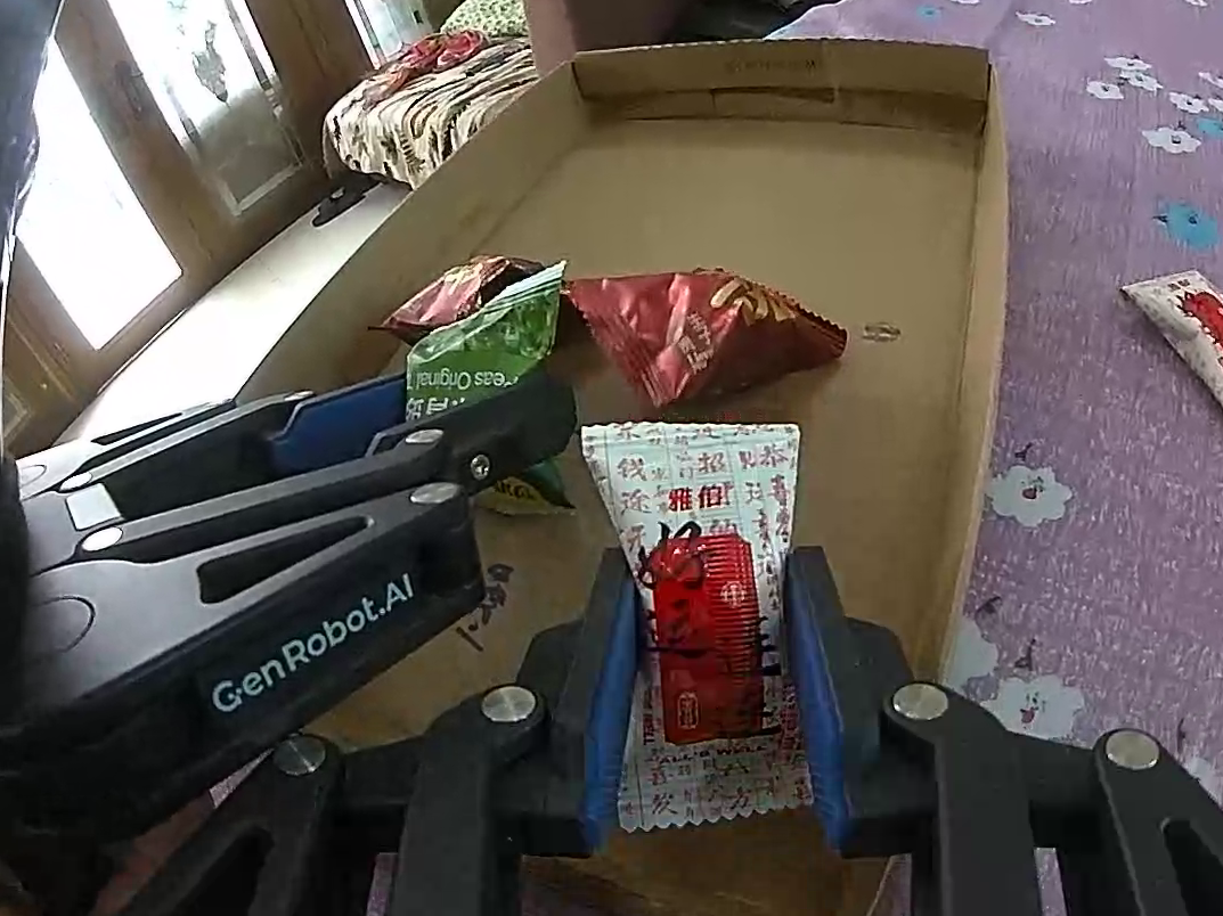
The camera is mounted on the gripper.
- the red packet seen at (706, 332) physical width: 31 mm
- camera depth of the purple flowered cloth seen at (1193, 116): 258 mm
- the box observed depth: 265 mm
